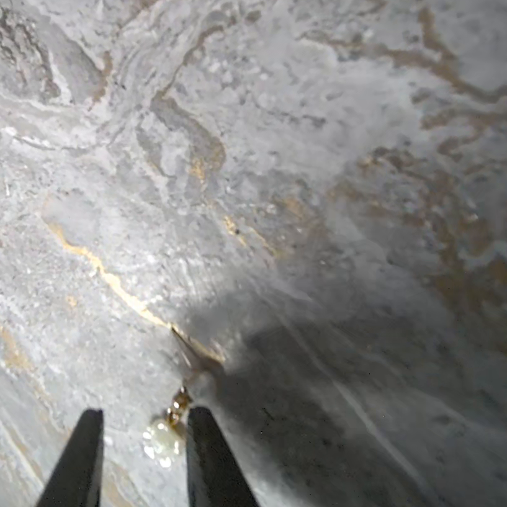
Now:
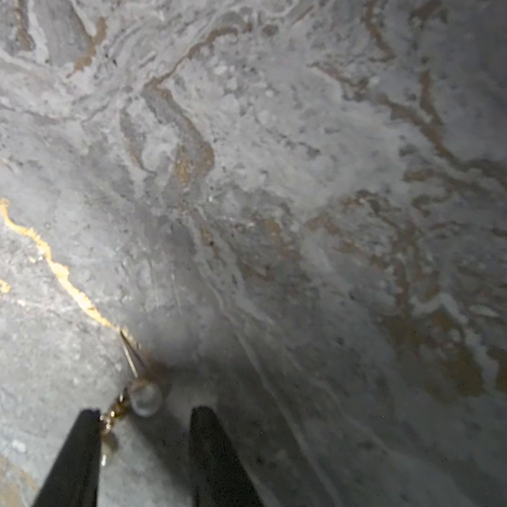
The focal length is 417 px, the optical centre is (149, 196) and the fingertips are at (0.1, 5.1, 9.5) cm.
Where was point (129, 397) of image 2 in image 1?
[187, 388]
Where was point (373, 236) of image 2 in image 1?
[401, 193]
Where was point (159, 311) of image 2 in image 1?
[202, 304]
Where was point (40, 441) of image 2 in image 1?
[123, 435]
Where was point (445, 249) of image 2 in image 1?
[488, 192]
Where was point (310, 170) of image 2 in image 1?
[319, 140]
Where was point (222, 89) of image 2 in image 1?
[219, 84]
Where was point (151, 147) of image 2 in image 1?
[167, 154]
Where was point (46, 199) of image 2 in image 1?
[91, 219]
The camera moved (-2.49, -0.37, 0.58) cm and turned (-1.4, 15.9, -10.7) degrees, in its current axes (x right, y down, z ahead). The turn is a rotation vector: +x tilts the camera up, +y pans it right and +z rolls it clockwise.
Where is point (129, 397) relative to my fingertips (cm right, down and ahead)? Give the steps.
Same point in image 1: (187, 388)
Lens distortion: small
Without the rotation = (187, 388) rotated by (1.4, -15.9, 10.7) degrees = (35, 373)
Parallax in x = 35 - 129 = -94 px
Pixels from centre = 35 - 149 = -114 px
Depth = (focal length × move right - pixels from centre × move ahead) / parallax = (417 × (-2.49) - (-114) × 0.58) / (-94) = (-1038.33 - (-66.12)) / (-94) = -972.21 / (-94) = 10.3 cm
Right of the camera ≈ -0.5 cm
Down from the camera ≈ 4.7 cm
Offset = (right, down, depth) - fingertips = (-0.5, 4.7, 10.3) - (0.1, 5.1, 9.5) = (-0.6, -0.4, 0.8) cm
Between the fingers? maybe
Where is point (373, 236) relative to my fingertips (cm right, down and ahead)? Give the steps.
Same point in image 1: (401, 193)
Lens distortion: small
Without the rotation = (401, 193) rotated by (1.4, -15.9, 10.7) degrees = (261, 215)
Parallax in x = 261 - 373 = -112 px
Pixels from centre = 261 - 149 = 112 px
Depth = (focal length × move right - pixels from centre × move ahead) / parallax = (417 × (-2.49) - 112 × 0.58) / (-112) = (-1038.33 - 64.96) / (-112) = -1103.29 / (-112) = 9.9 cm
Right of the camera = (x - centre x) × depth / focal length = (373 - 149) × 9.9 / 417 = 5.3 cm
Down from the camera = (y - centre y) × depth / focal length = (236 - 196) × 9.9 / 417 = 0.9 cm
Offset = (right, down, depth) - fingertips = (5.3, 0.9, 9.9) - (0.1, 5.1, 9.5) = (5.2, -4.2, 0.4) cm
Between the fingers? no
